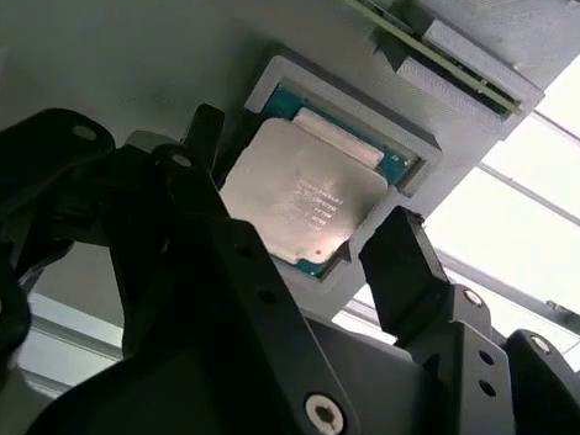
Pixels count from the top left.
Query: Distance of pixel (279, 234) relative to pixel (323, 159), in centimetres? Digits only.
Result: 3.0
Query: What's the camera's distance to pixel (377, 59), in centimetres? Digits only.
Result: 13.9
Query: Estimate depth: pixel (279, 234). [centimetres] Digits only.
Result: 15.7
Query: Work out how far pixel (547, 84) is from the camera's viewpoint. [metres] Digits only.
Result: 0.142
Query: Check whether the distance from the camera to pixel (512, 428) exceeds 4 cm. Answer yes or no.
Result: yes
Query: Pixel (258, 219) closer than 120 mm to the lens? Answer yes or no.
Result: no
